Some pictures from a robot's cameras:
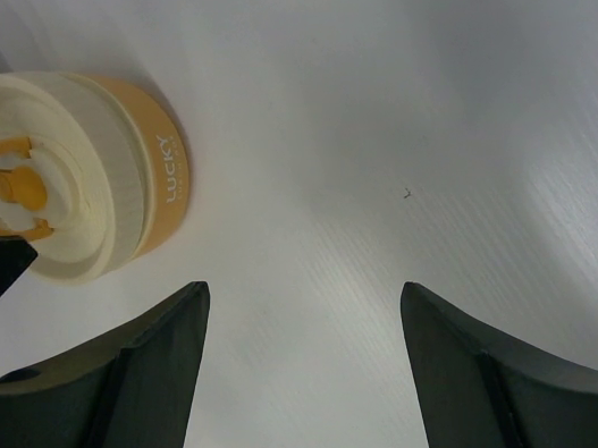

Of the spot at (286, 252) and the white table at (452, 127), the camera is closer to the white table at (452, 127).
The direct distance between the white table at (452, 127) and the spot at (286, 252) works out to 12 cm.
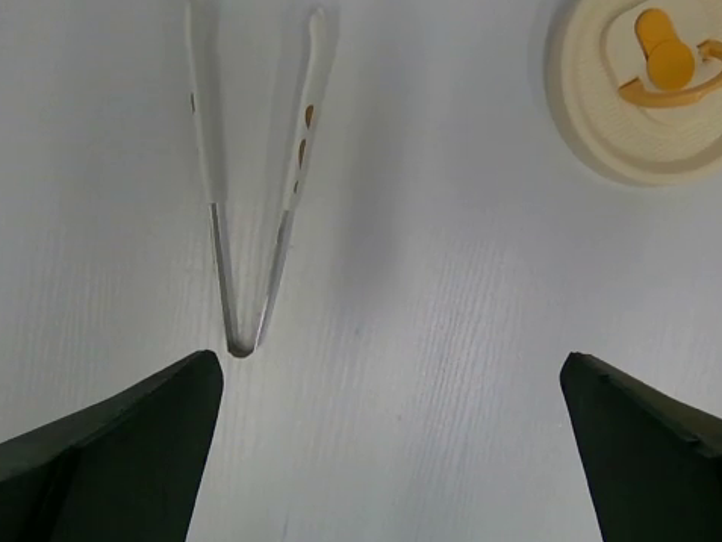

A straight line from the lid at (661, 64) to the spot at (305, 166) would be 19 cm long.
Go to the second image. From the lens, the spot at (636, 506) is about 10 cm away.
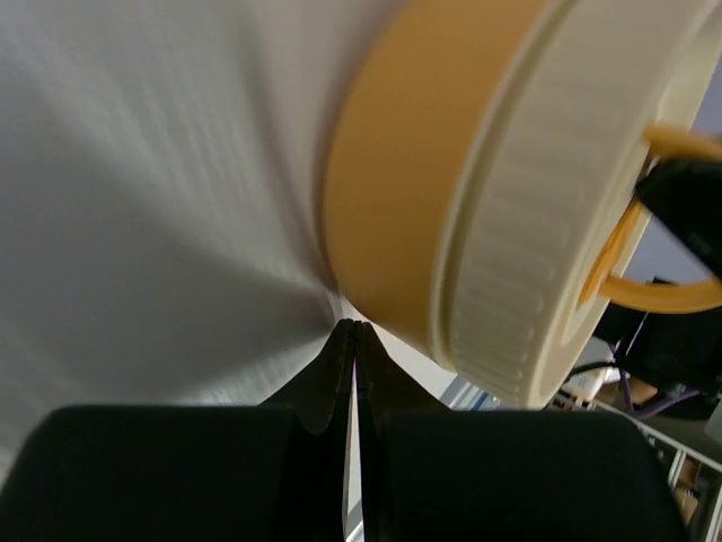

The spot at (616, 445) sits 3 cm from the camera.
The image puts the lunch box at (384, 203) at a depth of 10 cm.
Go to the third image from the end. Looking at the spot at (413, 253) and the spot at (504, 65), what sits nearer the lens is the spot at (504, 65).
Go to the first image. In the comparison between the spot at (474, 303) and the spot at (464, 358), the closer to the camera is the spot at (464, 358).
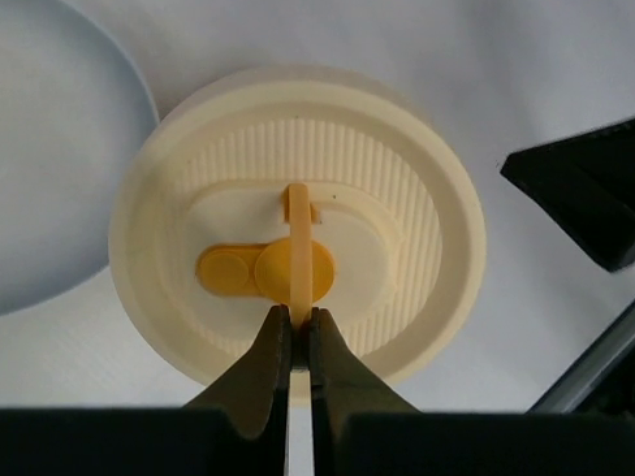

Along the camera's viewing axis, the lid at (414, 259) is 16 cm out.
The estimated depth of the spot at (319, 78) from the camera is 13 cm.
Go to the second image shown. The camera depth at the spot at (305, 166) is 31 cm.
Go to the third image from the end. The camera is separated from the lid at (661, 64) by 29 cm.
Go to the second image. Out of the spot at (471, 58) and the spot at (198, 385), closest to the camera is the spot at (198, 385).
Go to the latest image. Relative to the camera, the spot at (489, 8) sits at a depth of 37 cm.
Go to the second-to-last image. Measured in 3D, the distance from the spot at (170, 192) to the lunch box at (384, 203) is 4 cm.
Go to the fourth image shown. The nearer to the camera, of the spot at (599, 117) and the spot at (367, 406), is the spot at (367, 406).
